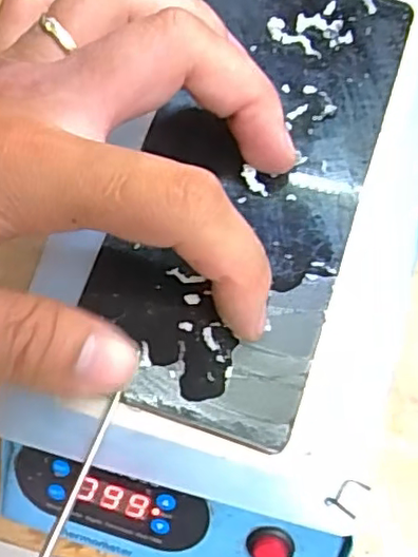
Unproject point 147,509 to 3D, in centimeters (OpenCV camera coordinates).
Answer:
(-2.3, 8.7, 24.7)

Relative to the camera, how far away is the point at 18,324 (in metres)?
0.163

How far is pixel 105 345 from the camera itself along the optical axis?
6.88 inches

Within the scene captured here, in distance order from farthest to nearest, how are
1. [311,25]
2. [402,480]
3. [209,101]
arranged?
[402,480]
[311,25]
[209,101]

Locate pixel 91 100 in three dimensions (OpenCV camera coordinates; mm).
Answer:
(-31, -47, 170)

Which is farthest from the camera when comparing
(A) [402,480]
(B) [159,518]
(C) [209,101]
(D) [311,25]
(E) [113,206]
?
(A) [402,480]

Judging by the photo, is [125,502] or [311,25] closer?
[311,25]

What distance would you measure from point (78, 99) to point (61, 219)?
0.035 meters

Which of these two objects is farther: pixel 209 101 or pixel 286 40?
pixel 286 40

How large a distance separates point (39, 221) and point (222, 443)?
3.08 inches

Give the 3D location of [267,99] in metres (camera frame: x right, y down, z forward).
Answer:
(0.016, -0.050, 0.179)

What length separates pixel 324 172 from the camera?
198 mm

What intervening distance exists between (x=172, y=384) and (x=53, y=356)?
0.114 ft

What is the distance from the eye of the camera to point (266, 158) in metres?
0.188

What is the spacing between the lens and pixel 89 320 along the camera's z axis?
176 mm

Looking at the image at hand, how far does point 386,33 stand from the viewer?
20.8 cm

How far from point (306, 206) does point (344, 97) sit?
0.038m

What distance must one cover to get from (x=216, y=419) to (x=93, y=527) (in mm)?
106

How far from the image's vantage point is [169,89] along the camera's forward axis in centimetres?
17.3

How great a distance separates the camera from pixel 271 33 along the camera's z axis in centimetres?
20.8

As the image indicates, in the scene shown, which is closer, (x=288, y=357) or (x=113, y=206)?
(x=113, y=206)

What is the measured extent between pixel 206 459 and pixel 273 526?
0.257 ft

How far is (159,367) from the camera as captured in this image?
0.602 feet
